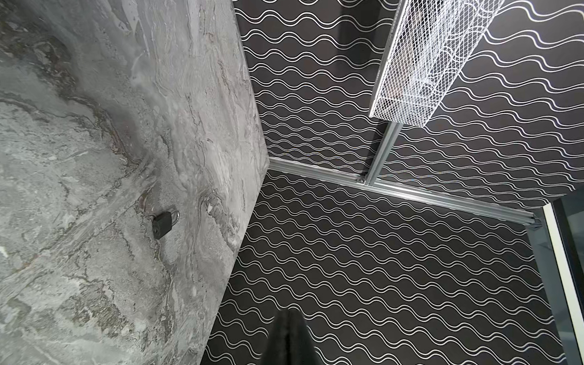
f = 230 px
Query: Pick the nearer of pixel x=469, y=125 and pixel x=441, y=14.
(a) pixel x=469, y=125
(b) pixel x=441, y=14
Result: b
Query: Which one is farther, camera-wise: pixel x=302, y=163 or pixel x=330, y=129?
(a) pixel x=302, y=163
(b) pixel x=330, y=129
Result: a
Query: Tell me how far into the scene pixel x=457, y=114 sits, measured from the camera.
(a) 232 millimetres
(b) 562 millimetres
(c) 361 millimetres
Result: b
Query: I'm wondering how far pixel x=469, y=125 is from pixel x=302, y=163.
(a) 1869 millimetres
(b) 534 millimetres
(c) 3497 millimetres
(d) 999 millimetres
Result: b
